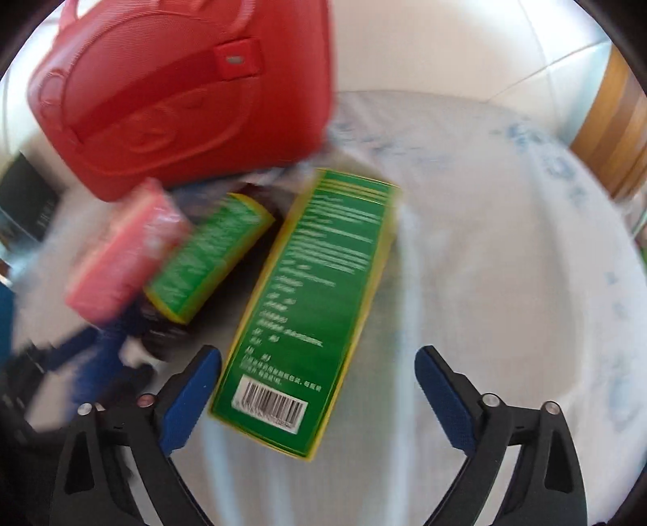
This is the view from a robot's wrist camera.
Input: How wide is the green box at (311, 308), for grasping purposes? (Unit: inches)
Output: 2.1
Input: So how far is the green box at (311, 308) from the bottle at (206, 251)? (Unit: inches)
Output: 2.8
Input: How far off is the bottle at (206, 251) from whoever took this picture? (Unit: inches)
Output: 5.3
